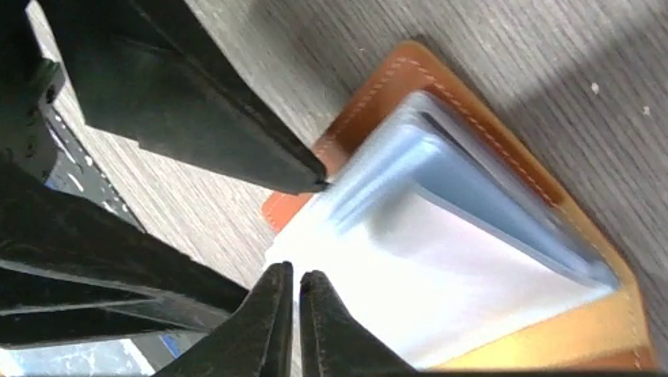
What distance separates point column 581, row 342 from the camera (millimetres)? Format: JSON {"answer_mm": 155}
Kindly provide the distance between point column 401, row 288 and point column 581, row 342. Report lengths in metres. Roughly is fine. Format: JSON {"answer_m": 0.05}
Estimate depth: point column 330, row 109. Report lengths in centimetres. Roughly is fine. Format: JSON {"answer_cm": 19}
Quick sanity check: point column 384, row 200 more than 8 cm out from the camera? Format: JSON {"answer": true}
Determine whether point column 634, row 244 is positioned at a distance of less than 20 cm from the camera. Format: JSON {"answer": true}
